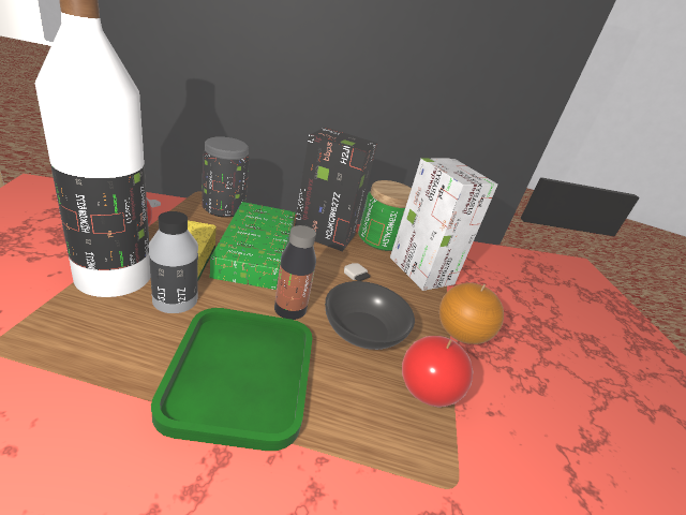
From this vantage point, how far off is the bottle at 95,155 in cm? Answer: 39.8
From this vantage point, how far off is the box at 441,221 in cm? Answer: 58.4
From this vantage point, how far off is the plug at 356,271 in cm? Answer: 62.4
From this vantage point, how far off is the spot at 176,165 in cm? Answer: 104.0
